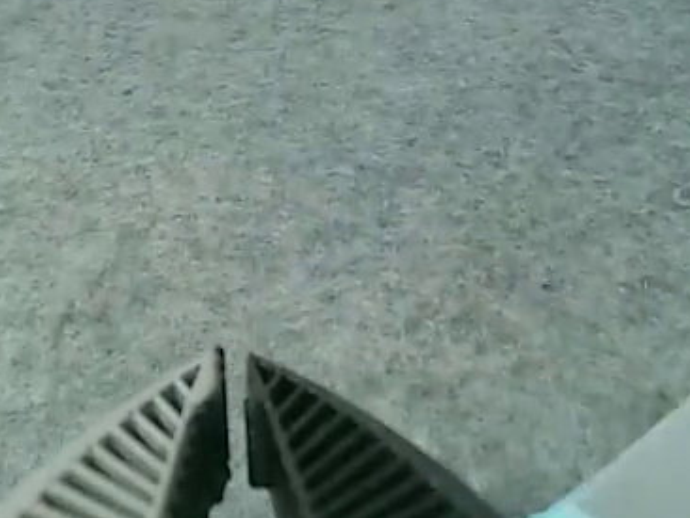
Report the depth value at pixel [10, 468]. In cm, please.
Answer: ~24.3cm
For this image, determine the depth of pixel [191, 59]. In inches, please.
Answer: ~15.1in
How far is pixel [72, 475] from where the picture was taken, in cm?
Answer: ~9.7cm
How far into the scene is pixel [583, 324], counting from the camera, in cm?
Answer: ~27.0cm
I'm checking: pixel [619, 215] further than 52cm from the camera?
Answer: no
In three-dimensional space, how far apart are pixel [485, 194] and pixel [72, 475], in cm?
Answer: ~23.6cm
